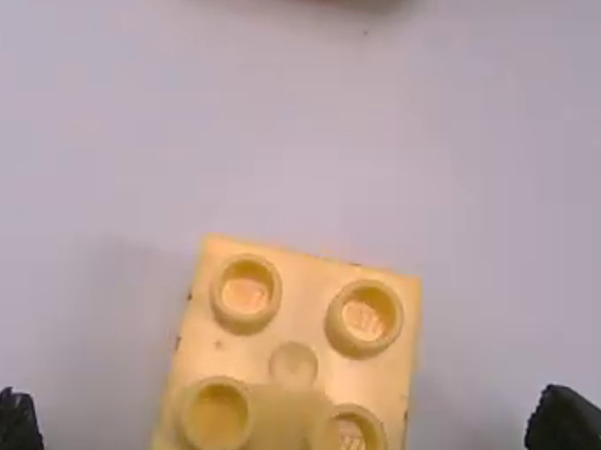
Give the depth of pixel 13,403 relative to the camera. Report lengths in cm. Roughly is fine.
Around 9 centimeters
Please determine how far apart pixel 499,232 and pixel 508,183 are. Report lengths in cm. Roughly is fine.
Around 1 centimeter
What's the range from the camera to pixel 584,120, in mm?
Around 134 millimeters
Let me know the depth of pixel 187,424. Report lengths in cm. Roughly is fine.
Around 9 centimeters
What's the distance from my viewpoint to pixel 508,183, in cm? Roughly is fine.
Around 13 centimeters
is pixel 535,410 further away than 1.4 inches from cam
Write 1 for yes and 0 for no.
1
